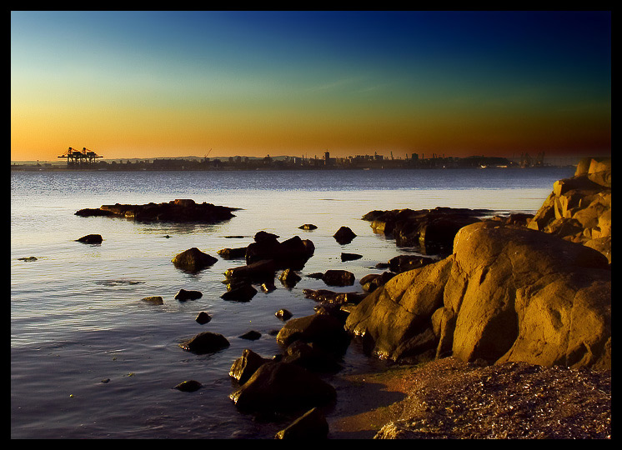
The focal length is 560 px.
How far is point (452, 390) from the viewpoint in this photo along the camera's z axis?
12016mm

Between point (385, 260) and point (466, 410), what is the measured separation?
23.6 meters

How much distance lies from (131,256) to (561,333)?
29575 millimetres

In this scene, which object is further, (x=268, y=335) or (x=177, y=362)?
(x=268, y=335)

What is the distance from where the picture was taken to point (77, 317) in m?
20.4

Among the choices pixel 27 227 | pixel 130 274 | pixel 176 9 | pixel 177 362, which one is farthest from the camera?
pixel 27 227

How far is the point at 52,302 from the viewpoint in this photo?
23.0 metres

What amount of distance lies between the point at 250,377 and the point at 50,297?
44.8 feet

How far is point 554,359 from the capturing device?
12172 millimetres

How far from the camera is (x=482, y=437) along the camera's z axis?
9609 millimetres

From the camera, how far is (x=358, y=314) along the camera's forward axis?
728 inches

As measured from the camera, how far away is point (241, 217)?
65.9 meters

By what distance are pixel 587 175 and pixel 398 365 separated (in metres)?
18.3

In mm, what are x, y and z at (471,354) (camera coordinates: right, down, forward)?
(4028, 3254, 13969)

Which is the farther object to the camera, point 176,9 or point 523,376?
point 523,376

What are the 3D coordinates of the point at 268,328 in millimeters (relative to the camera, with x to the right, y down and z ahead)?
(-1495, 3614, 19375)

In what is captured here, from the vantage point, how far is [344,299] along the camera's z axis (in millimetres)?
21688

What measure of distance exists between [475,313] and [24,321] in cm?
1551

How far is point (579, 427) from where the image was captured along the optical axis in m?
9.35

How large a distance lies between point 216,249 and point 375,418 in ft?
95.0

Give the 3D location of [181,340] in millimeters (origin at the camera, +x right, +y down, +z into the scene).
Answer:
(-4142, 3689, 17781)

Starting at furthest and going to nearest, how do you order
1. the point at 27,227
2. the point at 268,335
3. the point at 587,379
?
1. the point at 27,227
2. the point at 268,335
3. the point at 587,379

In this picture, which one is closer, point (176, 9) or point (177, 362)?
point (176, 9)
